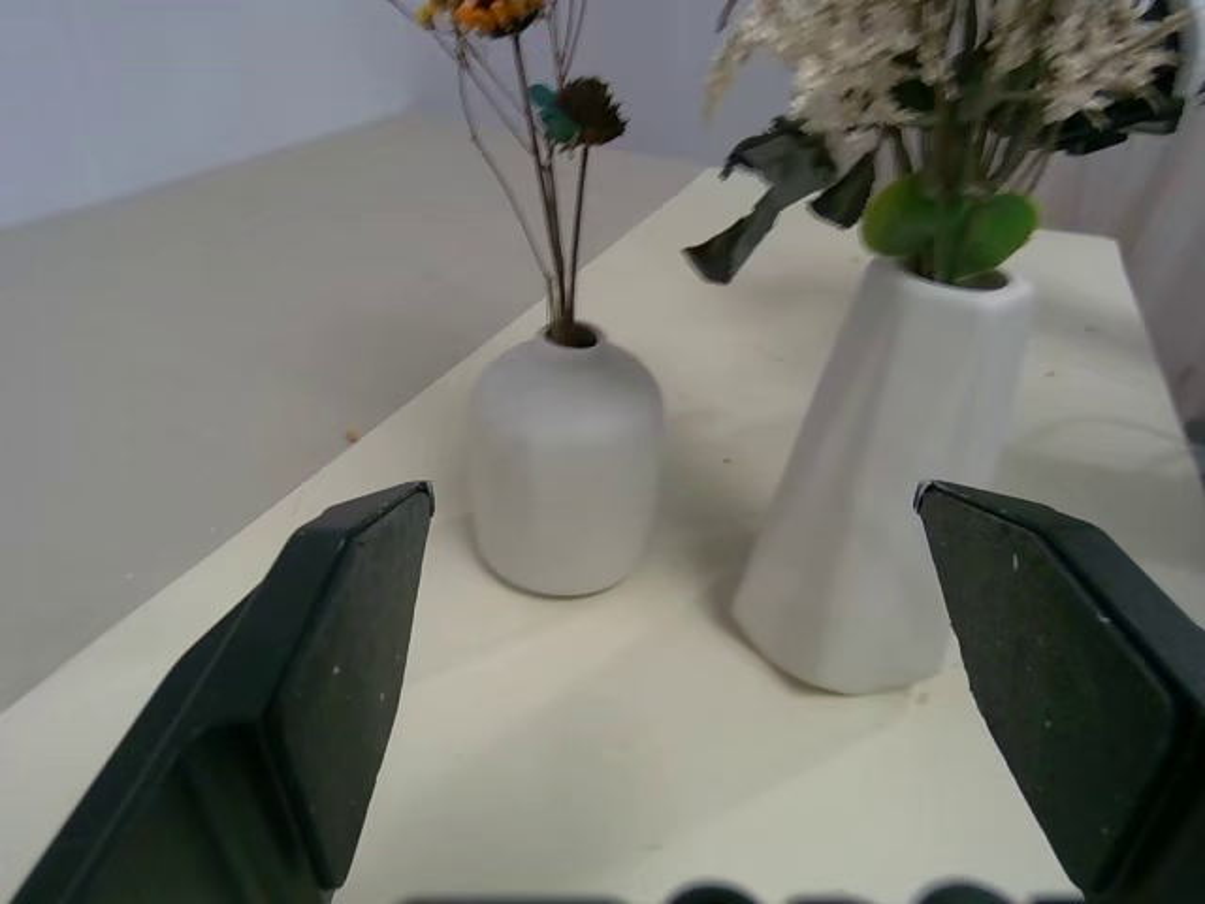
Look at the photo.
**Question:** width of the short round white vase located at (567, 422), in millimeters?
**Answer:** Just about 69 millimeters.

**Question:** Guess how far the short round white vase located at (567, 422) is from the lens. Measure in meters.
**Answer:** The camera is 0.247 meters from the short round white vase located at (567, 422).

